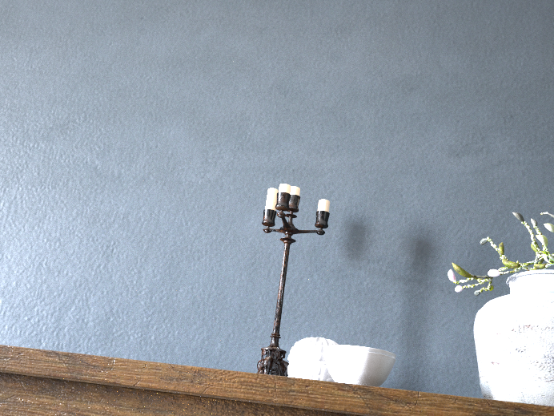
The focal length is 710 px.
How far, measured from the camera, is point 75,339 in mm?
1595

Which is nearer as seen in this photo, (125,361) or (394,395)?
(394,395)

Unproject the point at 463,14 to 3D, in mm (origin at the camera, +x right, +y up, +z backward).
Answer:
(449, 466, -1720)

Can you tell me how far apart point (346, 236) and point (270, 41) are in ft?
1.80

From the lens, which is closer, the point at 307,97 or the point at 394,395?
the point at 394,395

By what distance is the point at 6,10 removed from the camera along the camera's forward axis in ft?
6.44

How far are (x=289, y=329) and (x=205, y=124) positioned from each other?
1.80ft

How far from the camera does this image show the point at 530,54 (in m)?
1.65

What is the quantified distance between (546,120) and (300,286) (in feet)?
2.17

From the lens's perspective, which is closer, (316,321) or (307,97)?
(316,321)

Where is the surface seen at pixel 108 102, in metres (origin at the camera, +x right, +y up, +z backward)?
(-0.43, 0.26, -1.80)

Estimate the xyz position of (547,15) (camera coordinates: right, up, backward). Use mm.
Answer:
(637, 452, -1681)

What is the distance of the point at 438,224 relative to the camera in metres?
1.55

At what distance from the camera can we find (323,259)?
1.56 m

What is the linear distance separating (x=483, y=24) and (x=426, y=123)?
11.4 inches

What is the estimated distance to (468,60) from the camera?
1674mm

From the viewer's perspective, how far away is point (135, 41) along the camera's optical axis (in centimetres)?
185

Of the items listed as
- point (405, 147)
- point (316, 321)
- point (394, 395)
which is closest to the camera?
point (394, 395)

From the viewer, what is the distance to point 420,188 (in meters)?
1.58

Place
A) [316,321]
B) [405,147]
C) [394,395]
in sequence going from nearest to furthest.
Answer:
[394,395]
[316,321]
[405,147]

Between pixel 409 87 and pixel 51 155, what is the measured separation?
2.93ft

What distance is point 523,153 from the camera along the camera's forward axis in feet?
5.16

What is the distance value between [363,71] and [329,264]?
0.48m
